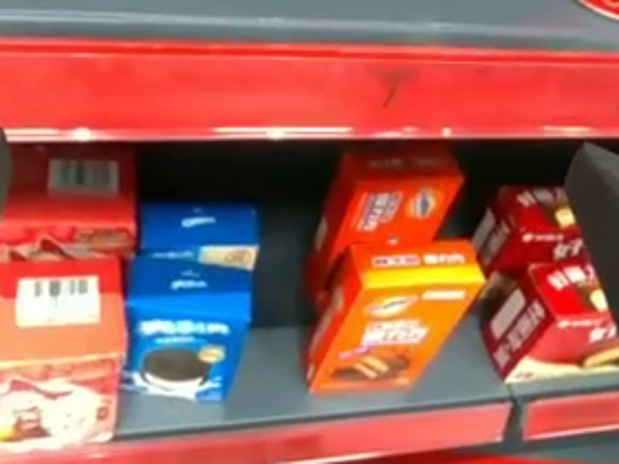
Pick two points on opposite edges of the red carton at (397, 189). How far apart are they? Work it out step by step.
Actual span ≈ 14.7 cm
Endpoints: (315, 238), (452, 157)
Apparent span = sqrt((452 - 315)^2 + (238 - 157)^2) = 159 px
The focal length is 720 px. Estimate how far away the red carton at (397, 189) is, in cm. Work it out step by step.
Distance = focal length * actual span / apparent span = 720 * 14.7 / 159 = 66.6 cm
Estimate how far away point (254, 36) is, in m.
0.305
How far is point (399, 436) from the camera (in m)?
0.692
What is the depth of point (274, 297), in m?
0.734
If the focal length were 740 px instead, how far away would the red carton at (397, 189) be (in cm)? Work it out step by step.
Distance = focal length * actual span / apparent span = 740 * 14.7 / 159 = 68.4 cm
